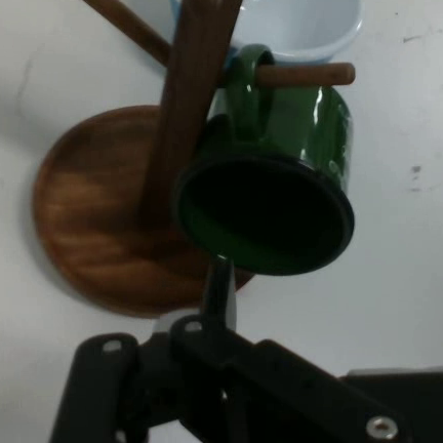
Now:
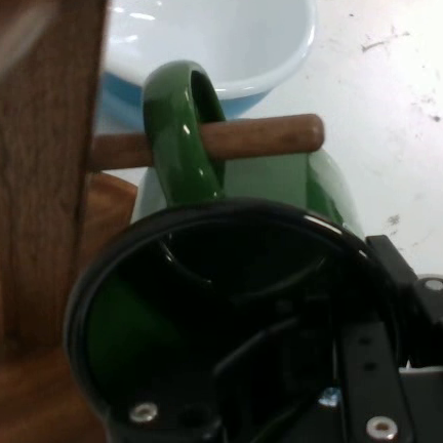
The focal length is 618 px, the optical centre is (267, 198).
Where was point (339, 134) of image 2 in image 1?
[377, 103]
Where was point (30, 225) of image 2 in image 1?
[176, 113]
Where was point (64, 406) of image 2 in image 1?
[173, 255]
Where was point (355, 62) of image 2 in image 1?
[396, 49]
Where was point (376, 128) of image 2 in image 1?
[408, 101]
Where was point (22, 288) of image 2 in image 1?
[160, 163]
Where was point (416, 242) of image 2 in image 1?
[432, 187]
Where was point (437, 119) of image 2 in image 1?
out of view
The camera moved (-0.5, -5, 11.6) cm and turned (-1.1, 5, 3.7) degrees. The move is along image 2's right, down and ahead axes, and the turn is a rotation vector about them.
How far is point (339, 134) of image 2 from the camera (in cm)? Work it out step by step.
Match in image 1: (377, 103)
Lens distortion: small
Without the rotation = (377, 103) rotated by (1.1, -5, -3.7) degrees = (316, 87)
Shift in y = 87 - 134 = -47 px
Pixels from centre = 87 - 198 = -111 px
Depth = (focal length · move down - pixels from centre · move ahead) / shift = (618 · (-5) - (-111) · 11.6) / (-47) = (-3090 - (-1287.6)) / (-47) = -1802.4 / (-47) = 38.3 cm
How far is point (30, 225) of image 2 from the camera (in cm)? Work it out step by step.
Match in image 1: (176, 113)
Lens distortion: small
Without the rotation = (176, 113) rotated by (1.1, -5, -3.7) degrees = (114, 107)
Shift in y = 107 - 225 = -118 px
Pixels from centre = 107 - 198 = -91 px
Depth = (focal length · move down - pixels from centre · move ahead) / shift = (618 · (-5) - (-91) · 11.6) / (-118) = (-3090 - (-1055.6)) / (-118) = -2034.4 / (-118) = 17.2 cm
